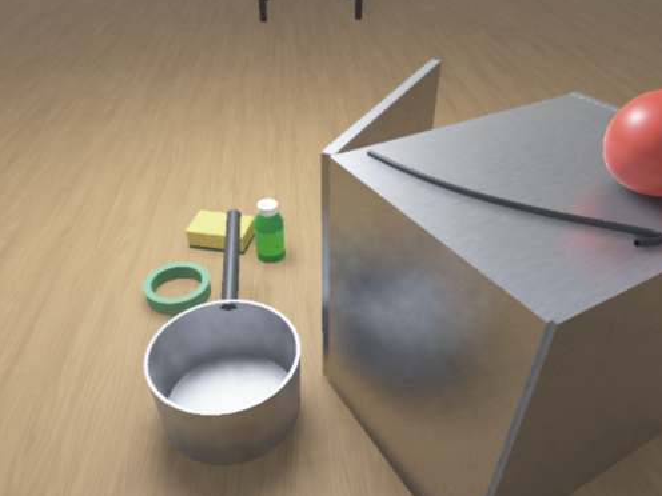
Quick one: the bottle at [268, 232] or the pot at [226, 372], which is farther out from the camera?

the bottle

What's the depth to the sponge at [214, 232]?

roughly 87.4 cm

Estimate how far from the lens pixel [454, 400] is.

roughly 42.3 cm

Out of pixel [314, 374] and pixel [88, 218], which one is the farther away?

pixel [88, 218]

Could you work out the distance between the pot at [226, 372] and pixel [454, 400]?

roughly 34.5 cm

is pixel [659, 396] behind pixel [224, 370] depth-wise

no

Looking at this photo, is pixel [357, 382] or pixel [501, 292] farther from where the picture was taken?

pixel [357, 382]

